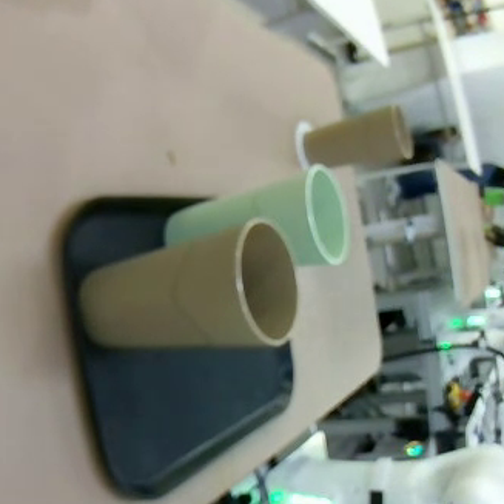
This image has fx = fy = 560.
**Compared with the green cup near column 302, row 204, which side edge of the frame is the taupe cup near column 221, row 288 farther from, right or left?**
right

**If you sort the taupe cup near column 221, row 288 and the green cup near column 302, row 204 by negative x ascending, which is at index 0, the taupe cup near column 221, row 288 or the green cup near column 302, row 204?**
the green cup

